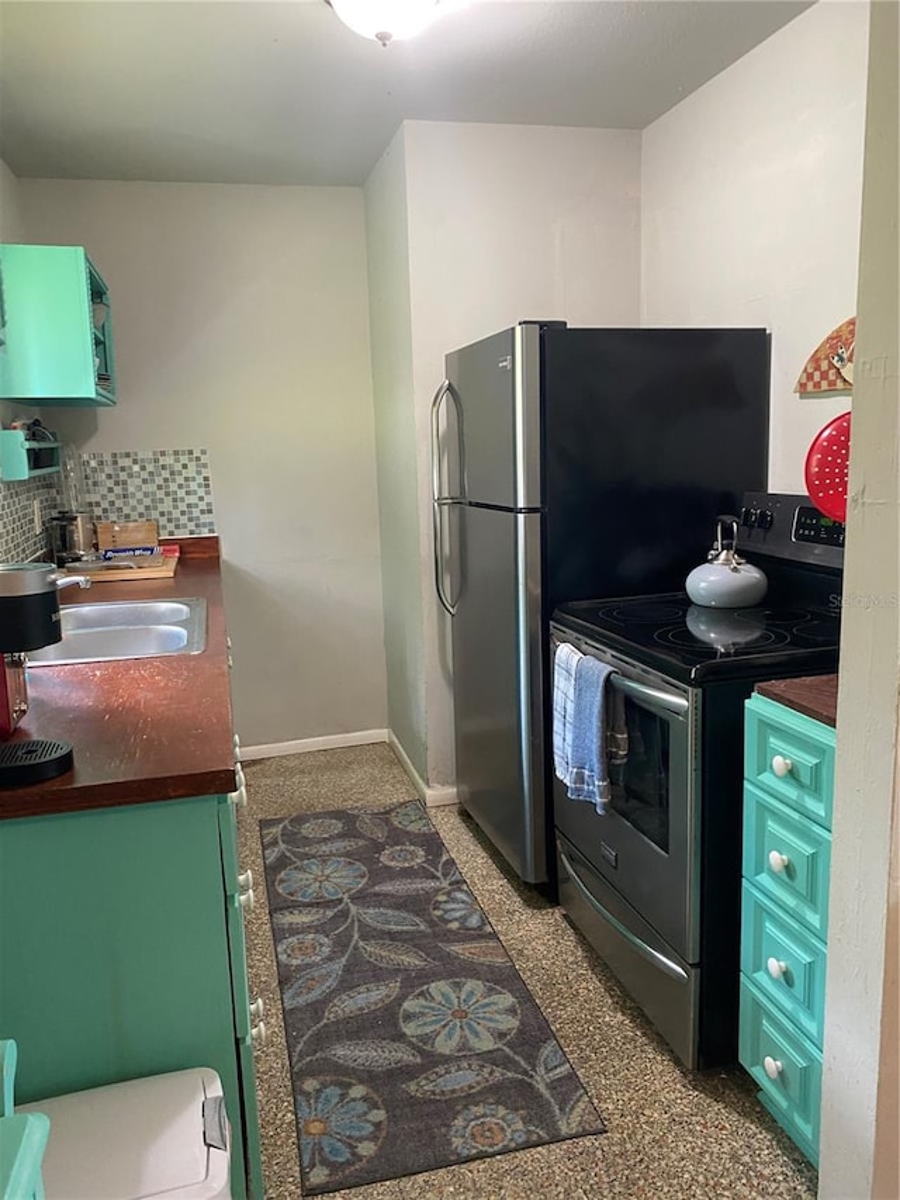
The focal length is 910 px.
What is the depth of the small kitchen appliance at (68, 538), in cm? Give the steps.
Edge pixels: (61, 510), (61, 567)
Real span ≈ 21.9 cm
Span in pixels = 567 - 510 = 57 px
Distance = focal length * real span / span in pixels = 910 * 21.9 / 57 = 349.6 cm
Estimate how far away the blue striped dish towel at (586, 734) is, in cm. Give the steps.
Edge pixels: (590, 655), (589, 803)
Real span ≈ 34.9 cm
Span in pixels = sqrt((590 - 589)^2 + (803 - 655)^2) = 148 px
Distance = focal length * real span / span in pixels = 910 * 34.9 / 148 = 214.6 cm
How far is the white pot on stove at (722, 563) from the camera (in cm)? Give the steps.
Edge pixels: (726, 516), (726, 609)
Real span ≈ 24.1 cm
Span in pixels = 609 - 516 = 93 px
Distance = focal length * real span / span in pixels = 910 * 24.1 / 93 = 235.8 cm
